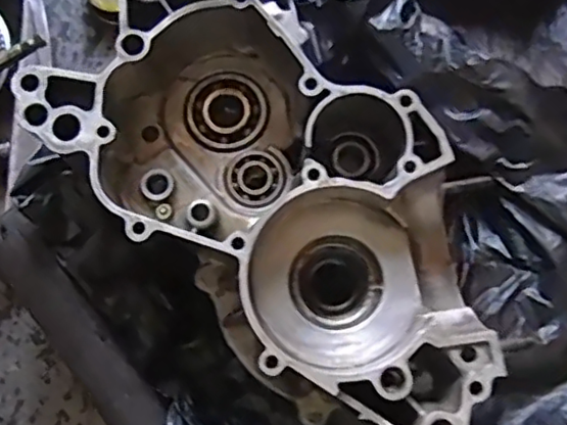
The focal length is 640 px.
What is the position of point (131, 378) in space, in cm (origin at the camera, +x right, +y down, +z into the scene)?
(-8.9, 9.7, 37.7)

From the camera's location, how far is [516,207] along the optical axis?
1.315 ft

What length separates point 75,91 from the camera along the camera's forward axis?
1.133ft

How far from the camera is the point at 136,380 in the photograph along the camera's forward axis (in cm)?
37.7

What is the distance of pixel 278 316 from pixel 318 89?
12.4 centimetres

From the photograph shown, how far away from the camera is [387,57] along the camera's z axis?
0.417 m

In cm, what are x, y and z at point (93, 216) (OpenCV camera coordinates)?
(-11.6, 0.2, 39.2)

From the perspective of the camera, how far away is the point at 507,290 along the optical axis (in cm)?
40.2

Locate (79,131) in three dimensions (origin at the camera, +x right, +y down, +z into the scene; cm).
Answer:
(-10.8, -4.3, 33.8)

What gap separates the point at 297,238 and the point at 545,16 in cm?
37.2

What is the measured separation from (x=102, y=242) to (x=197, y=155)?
79 millimetres

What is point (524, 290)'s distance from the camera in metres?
0.398

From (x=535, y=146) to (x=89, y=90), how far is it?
0.841ft

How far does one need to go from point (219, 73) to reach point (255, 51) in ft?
0.089

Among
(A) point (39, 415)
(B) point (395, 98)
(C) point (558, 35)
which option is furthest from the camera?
(C) point (558, 35)

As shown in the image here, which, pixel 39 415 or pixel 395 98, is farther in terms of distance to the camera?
pixel 39 415

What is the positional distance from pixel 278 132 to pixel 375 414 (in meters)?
0.175

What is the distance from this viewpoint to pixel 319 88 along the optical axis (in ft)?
1.130

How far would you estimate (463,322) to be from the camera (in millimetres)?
341

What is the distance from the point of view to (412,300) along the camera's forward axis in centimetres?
34.9

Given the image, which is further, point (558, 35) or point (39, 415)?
point (558, 35)

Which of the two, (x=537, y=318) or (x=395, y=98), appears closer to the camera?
(x=395, y=98)

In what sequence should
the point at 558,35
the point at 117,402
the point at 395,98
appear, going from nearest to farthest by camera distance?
1. the point at 395,98
2. the point at 117,402
3. the point at 558,35
